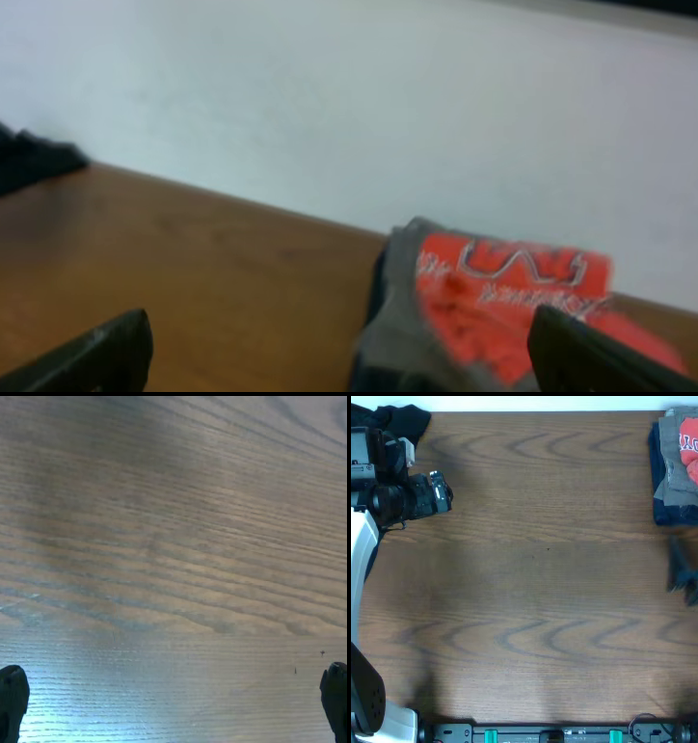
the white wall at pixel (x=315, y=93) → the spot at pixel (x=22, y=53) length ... 48.7 cm
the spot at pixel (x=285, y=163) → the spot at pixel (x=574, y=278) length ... 41.8 cm
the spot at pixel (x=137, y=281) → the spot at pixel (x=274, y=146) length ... 26.8 cm
